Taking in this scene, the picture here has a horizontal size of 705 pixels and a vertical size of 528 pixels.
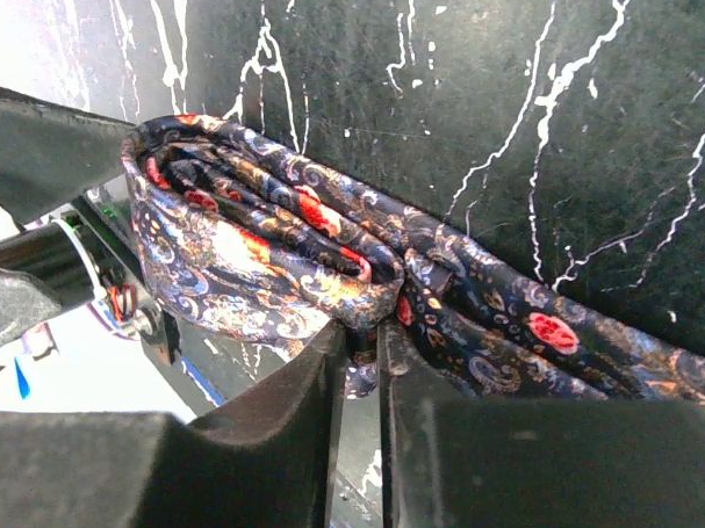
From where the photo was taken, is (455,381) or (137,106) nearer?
(455,381)

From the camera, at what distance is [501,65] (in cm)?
10.0

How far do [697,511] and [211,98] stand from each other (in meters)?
0.186

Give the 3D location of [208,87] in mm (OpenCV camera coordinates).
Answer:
(-51, -62, 182)

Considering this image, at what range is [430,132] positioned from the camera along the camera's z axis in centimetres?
11.9

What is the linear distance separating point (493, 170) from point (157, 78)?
155mm

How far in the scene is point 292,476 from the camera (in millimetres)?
70

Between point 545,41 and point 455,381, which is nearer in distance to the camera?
point 545,41

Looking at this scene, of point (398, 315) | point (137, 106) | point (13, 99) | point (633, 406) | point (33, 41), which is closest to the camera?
point (633, 406)

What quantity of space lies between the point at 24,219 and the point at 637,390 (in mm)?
242

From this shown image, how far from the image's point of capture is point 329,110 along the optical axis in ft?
0.466

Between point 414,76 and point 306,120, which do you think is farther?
point 306,120

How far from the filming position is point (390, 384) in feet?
0.301

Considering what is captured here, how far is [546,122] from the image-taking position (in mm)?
97

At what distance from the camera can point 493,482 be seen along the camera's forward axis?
3.0 cm

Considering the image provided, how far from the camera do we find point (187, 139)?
0.568ft

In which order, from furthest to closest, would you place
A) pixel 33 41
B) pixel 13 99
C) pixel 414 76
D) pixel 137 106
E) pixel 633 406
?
1. pixel 33 41
2. pixel 137 106
3. pixel 13 99
4. pixel 414 76
5. pixel 633 406

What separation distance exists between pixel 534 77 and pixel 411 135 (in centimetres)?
3.5

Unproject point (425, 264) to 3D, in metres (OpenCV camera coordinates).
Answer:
(0.019, 0.000, 0.130)

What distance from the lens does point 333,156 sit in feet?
0.487

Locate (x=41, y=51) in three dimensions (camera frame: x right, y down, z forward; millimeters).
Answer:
(-174, -119, 293)

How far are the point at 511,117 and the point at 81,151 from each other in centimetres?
17.7
